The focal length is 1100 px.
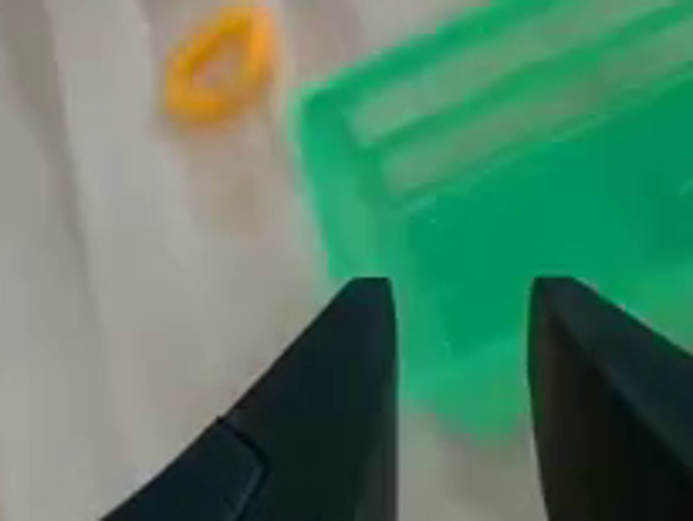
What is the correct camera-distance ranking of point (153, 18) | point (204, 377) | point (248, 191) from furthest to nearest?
point (153, 18), point (248, 191), point (204, 377)

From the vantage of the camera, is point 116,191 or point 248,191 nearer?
point 248,191

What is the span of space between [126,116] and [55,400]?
12.5 cm

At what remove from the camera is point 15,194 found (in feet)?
1.499

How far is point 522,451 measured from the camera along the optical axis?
0.308 meters

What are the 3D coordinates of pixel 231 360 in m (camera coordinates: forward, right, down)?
(0.365, -0.037, 0.032)

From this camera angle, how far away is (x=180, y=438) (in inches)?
14.08

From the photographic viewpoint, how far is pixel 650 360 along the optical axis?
8.6 centimetres

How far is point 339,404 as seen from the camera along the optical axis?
0.078 m

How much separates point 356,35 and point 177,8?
0.325 ft

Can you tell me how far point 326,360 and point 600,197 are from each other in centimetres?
26.6

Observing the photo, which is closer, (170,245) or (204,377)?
(204,377)

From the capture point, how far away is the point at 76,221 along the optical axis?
43.2cm

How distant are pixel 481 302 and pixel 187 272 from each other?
0.373 feet

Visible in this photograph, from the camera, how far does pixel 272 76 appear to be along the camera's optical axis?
1.411 feet

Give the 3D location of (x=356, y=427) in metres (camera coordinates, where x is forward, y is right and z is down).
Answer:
(0.075, 0.001, 0.011)

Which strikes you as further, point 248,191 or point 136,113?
point 136,113

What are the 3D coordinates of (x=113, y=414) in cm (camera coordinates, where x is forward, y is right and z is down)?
(37.4, -7.7, 5.0)

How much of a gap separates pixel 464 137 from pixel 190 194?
0.388 ft

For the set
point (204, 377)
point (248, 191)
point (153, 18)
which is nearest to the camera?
point (204, 377)

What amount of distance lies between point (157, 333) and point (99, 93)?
0.134 meters

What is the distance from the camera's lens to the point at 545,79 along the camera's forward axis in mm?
337

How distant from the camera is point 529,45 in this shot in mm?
328
